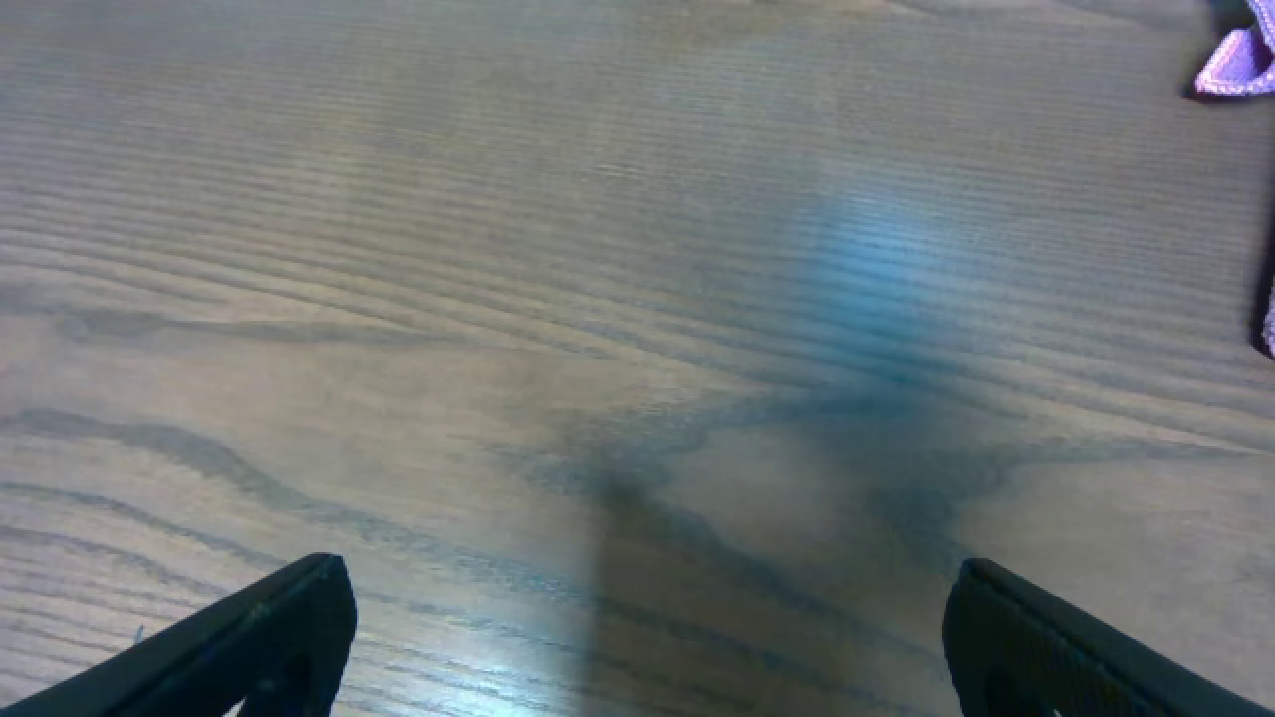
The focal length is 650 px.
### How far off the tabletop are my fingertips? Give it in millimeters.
100 millimetres

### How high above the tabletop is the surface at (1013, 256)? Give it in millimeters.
0 millimetres

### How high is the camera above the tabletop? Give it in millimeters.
200 millimetres

